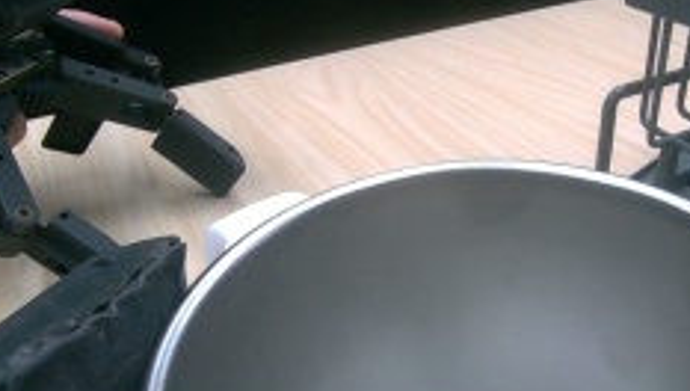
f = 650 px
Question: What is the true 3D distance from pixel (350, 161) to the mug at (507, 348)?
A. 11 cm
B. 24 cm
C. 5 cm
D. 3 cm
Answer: B

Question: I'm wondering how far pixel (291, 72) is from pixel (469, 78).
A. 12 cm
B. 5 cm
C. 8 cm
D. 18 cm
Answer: A

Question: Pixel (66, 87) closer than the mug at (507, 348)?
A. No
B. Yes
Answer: A

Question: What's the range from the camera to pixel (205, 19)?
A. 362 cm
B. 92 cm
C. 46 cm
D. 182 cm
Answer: B

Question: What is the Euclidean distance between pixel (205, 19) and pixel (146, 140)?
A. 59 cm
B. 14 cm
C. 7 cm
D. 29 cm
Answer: A

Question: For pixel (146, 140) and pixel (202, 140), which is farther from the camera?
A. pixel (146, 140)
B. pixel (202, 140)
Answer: A

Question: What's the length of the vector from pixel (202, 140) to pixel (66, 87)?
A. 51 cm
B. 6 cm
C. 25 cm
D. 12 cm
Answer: B

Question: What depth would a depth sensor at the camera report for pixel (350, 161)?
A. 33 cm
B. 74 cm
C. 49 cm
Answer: A

